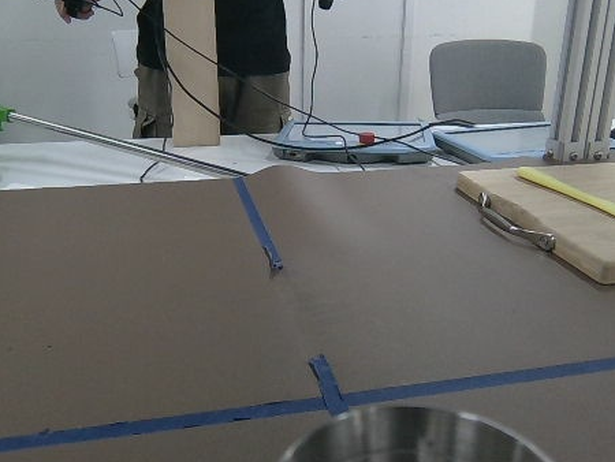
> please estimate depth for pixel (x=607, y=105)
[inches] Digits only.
27.9
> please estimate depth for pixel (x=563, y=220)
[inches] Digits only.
20.0
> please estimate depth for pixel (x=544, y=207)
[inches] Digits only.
21.3
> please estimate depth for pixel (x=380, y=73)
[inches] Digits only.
104.7
